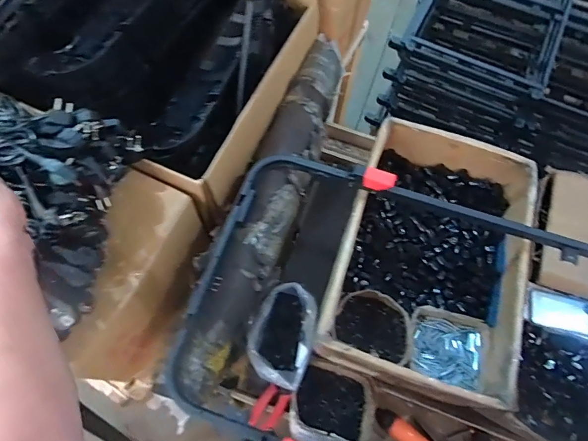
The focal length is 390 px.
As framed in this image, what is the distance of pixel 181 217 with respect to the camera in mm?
697

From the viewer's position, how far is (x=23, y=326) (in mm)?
401

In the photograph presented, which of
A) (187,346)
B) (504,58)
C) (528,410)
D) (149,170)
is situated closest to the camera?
(187,346)

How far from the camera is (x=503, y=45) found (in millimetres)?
1845

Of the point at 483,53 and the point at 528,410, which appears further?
the point at 483,53

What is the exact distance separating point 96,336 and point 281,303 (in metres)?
0.371

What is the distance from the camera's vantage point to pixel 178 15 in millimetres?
781

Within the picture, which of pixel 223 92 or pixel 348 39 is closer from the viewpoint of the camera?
pixel 223 92

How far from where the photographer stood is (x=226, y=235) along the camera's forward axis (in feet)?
2.337

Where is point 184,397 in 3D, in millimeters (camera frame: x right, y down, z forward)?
(-174, 281, 621)

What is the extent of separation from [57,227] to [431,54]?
1.366 meters

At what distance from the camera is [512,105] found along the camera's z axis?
4.713 ft

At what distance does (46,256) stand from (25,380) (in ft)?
0.985

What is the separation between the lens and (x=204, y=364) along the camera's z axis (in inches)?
26.15

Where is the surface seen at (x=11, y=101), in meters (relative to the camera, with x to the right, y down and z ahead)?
(-0.527, -0.222, 0.727)

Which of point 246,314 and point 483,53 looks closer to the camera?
point 246,314

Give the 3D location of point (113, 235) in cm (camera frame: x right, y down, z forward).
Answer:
(-31.9, 2.7, 69.0)

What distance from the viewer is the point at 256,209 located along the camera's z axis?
2.470ft

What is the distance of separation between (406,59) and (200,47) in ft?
3.120

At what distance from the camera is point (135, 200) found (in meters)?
0.714

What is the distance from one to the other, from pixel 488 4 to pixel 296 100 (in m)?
1.449

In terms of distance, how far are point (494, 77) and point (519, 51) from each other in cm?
58.5

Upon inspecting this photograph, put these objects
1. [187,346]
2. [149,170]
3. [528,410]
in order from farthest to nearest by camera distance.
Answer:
[528,410] > [149,170] > [187,346]
